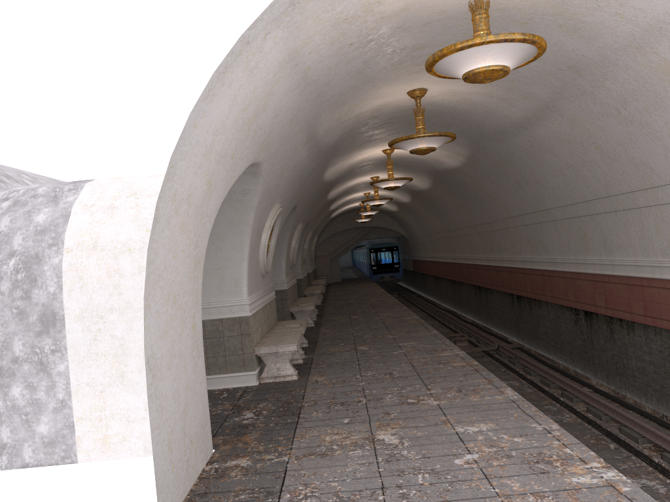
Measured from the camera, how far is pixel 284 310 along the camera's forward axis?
46.3 feet

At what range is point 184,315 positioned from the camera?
476 cm

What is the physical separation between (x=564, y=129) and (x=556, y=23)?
275 cm

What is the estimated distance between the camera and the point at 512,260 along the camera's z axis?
14184mm

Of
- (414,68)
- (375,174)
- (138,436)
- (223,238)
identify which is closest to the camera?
(138,436)

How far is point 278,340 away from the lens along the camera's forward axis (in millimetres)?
8747

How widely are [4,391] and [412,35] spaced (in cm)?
540

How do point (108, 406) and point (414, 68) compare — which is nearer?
point (108, 406)

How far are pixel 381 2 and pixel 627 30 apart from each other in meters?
2.45

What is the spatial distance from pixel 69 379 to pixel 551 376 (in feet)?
27.1

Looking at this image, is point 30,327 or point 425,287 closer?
point 30,327

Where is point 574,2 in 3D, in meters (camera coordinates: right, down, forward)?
(2.24, -2.32, 5.42)

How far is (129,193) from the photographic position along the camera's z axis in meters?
5.95

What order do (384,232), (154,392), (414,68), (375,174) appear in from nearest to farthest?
(154,392) < (414,68) < (375,174) < (384,232)

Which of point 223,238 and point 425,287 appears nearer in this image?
point 223,238

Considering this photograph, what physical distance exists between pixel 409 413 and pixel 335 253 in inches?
1116

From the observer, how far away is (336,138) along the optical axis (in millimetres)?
9916

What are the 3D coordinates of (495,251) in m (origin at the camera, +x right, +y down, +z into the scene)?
(4.34, 0.01, 15.66)

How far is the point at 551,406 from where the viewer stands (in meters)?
9.62

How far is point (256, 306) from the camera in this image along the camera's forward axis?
8848 mm

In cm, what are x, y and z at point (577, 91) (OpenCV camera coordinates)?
(302, -198, 723)

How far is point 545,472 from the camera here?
4.20 metres

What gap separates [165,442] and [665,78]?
18.9ft
